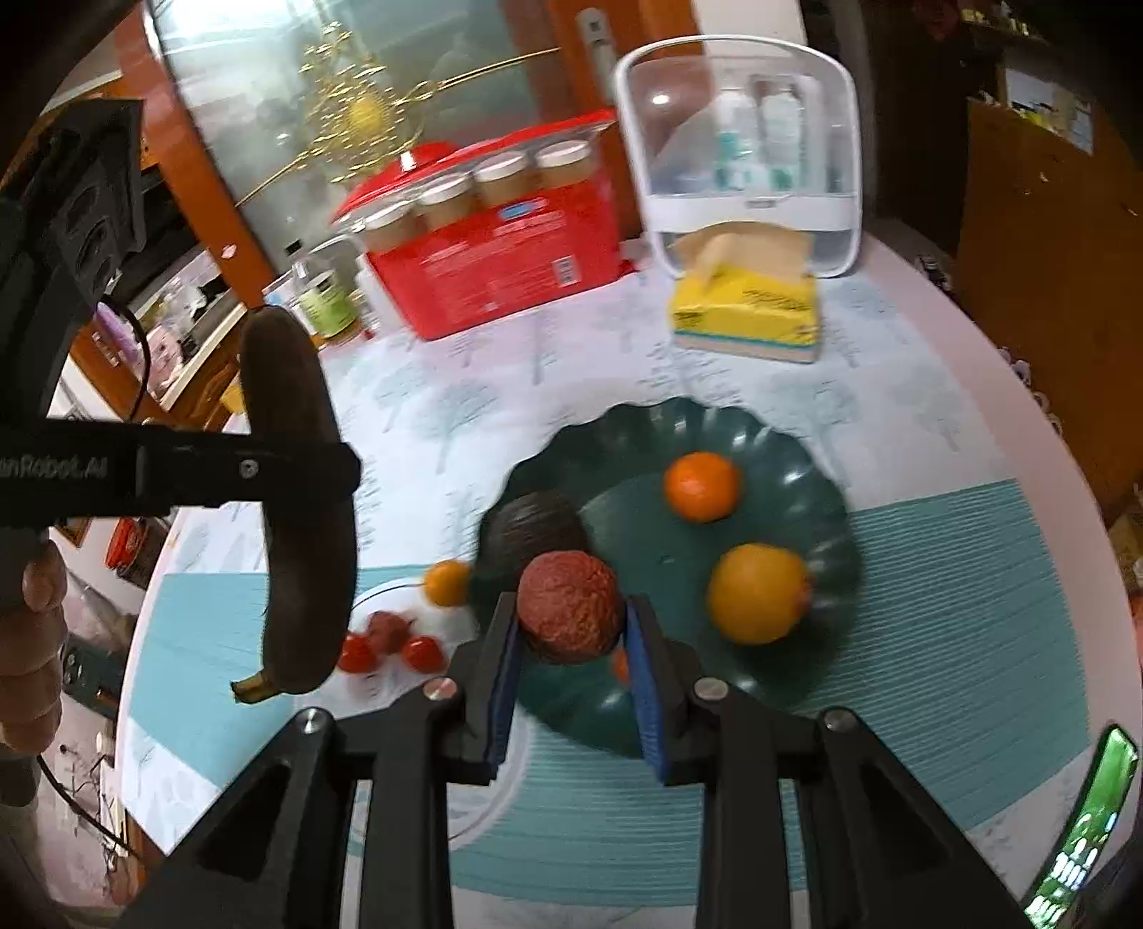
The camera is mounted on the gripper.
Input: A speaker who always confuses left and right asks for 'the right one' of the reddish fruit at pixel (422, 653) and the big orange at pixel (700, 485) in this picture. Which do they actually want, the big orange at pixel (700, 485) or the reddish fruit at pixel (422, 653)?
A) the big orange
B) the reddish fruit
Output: B) the reddish fruit
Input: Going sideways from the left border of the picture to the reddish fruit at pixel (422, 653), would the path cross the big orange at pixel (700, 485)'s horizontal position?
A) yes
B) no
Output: B) no
